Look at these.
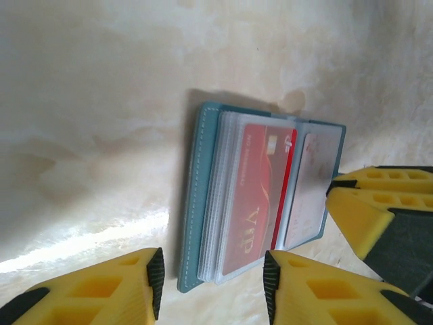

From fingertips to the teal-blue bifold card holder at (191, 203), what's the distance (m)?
0.05 m.

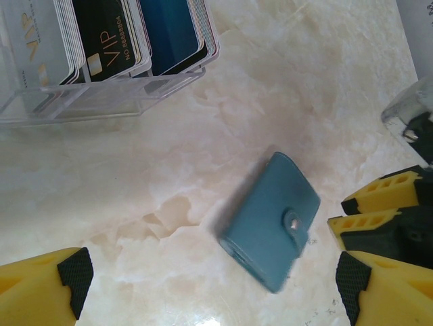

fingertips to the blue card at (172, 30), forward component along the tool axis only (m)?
0.10 m.

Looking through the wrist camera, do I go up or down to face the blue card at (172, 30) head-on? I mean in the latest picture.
Up.

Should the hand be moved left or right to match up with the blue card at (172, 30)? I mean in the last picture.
Left.

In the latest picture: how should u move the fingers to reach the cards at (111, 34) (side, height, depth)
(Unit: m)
Left 0.06 m, up 0.07 m and forward 0.09 m.

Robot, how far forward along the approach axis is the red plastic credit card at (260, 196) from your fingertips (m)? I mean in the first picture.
0.06 m.

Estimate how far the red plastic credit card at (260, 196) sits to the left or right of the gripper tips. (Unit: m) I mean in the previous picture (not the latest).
Right 0.03 m.

